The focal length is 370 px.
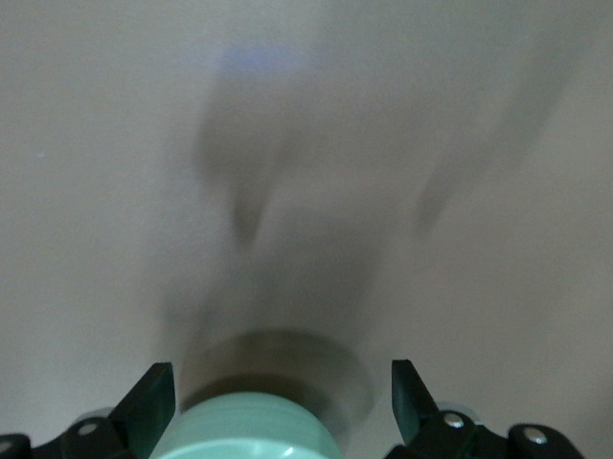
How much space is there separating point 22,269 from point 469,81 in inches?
9.82

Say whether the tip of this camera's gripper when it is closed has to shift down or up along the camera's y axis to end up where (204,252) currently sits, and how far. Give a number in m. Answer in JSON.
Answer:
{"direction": "up", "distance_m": 0.048}

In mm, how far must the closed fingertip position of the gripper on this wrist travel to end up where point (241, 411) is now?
65

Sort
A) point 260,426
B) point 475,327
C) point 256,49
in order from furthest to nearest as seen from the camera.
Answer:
1. point 475,327
2. point 260,426
3. point 256,49

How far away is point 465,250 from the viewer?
0.695 feet

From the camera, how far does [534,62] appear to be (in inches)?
6.70

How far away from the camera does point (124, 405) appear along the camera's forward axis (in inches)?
4.56

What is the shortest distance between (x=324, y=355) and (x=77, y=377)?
0.157m

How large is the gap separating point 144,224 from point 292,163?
0.084m

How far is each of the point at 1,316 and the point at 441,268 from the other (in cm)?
25.5

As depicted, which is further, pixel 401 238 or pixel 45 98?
pixel 401 238

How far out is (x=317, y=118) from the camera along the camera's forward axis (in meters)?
0.176

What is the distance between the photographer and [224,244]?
201mm

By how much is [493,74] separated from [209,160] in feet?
0.462

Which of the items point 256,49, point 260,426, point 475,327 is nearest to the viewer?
point 256,49

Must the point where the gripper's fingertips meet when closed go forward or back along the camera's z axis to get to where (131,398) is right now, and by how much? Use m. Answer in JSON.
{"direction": "back", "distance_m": 0.044}

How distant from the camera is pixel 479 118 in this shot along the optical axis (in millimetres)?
180

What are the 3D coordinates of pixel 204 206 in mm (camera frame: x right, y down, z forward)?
(-54, -13, 191)

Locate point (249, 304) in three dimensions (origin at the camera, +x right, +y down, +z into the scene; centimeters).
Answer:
(-3.5, 4.3, 21.8)

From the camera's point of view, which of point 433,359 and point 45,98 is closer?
point 45,98

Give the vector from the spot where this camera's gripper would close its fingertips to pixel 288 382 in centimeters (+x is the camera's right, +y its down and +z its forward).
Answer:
(-0.3, 4.1, 8.1)

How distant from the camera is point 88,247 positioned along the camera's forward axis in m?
0.196

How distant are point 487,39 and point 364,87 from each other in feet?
0.190

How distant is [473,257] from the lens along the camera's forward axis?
0.703ft

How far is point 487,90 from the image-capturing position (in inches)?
6.87

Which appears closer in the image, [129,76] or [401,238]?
[129,76]

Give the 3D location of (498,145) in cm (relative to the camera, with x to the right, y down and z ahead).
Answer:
(9.6, -4.3, 18.6)
